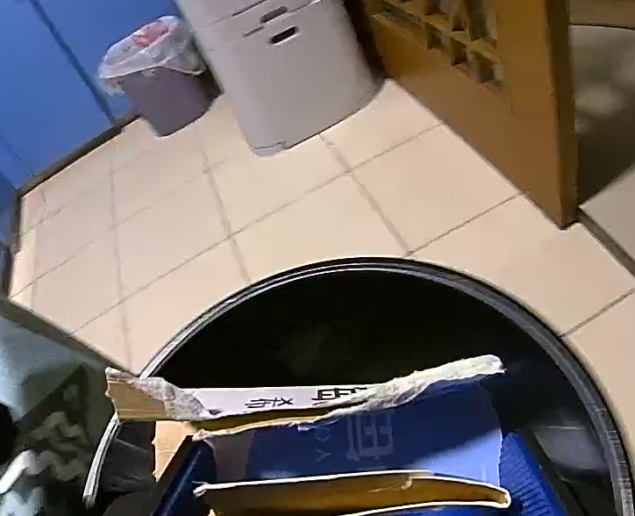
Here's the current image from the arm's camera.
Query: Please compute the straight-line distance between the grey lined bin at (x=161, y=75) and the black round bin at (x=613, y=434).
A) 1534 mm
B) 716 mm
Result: A) 1534 mm
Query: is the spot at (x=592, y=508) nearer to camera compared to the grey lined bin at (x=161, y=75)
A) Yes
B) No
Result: A) Yes
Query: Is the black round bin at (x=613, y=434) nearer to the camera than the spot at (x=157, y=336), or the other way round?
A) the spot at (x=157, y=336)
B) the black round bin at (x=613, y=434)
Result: B) the black round bin at (x=613, y=434)
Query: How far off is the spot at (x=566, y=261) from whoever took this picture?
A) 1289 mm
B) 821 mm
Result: B) 821 mm
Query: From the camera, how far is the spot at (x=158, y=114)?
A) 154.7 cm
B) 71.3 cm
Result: A) 154.7 cm
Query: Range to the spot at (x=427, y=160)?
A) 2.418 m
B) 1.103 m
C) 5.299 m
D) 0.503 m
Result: B) 1.103 m
